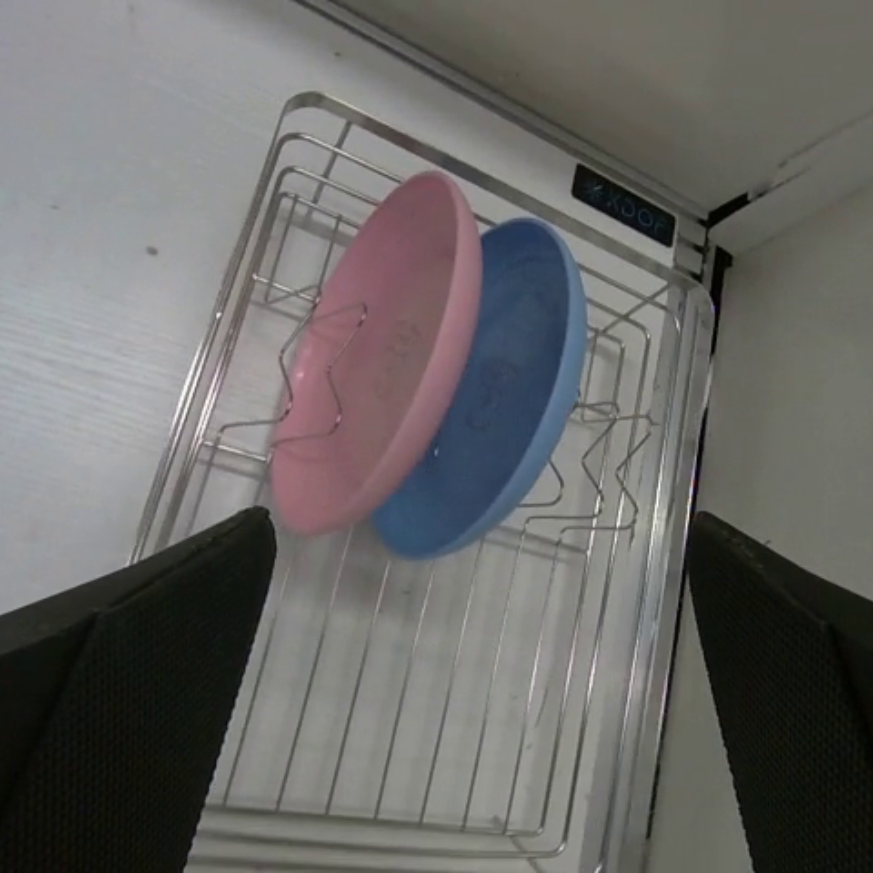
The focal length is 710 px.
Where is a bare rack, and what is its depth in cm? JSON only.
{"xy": [441, 710], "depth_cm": 47.9}
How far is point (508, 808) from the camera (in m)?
0.486
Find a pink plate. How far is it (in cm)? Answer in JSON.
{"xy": [381, 359], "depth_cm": 39.0}
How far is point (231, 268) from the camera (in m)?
0.453
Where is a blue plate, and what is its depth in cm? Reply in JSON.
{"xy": [513, 401], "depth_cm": 37.2}
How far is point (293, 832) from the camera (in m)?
0.427
